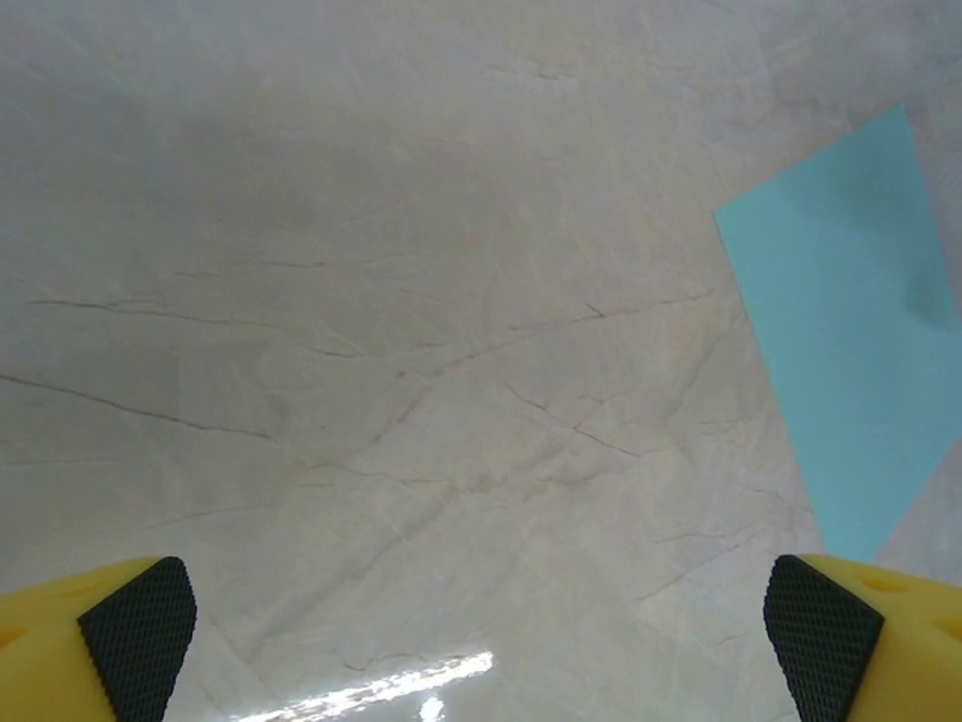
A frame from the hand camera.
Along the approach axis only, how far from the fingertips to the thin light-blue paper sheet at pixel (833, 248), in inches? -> 8.2 in
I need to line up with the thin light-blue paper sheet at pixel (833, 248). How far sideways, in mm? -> right by 174 mm
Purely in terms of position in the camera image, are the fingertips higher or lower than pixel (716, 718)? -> higher
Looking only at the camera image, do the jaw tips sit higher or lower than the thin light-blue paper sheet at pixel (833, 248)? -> lower
